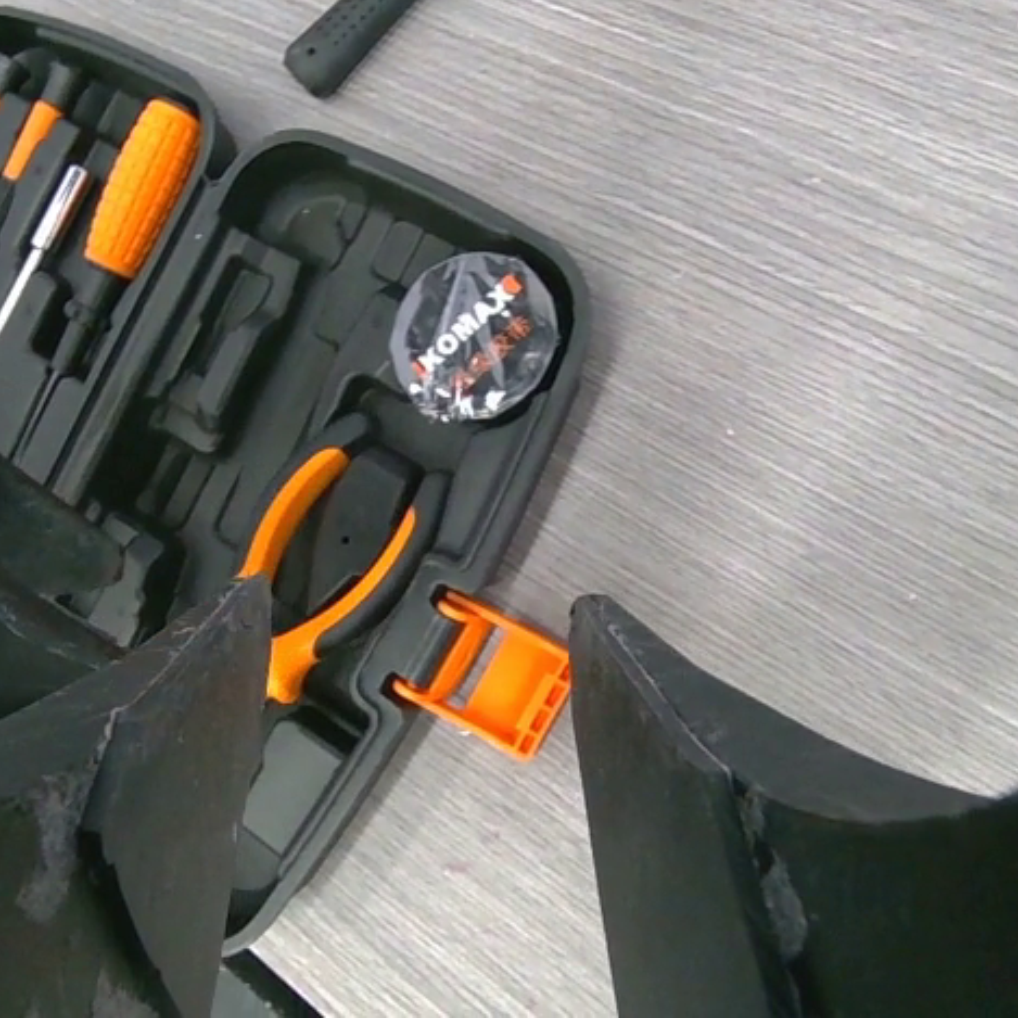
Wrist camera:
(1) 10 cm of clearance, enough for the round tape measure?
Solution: Yes.
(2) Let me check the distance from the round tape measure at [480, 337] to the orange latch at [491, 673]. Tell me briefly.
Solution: That's roughly 10.5 cm.
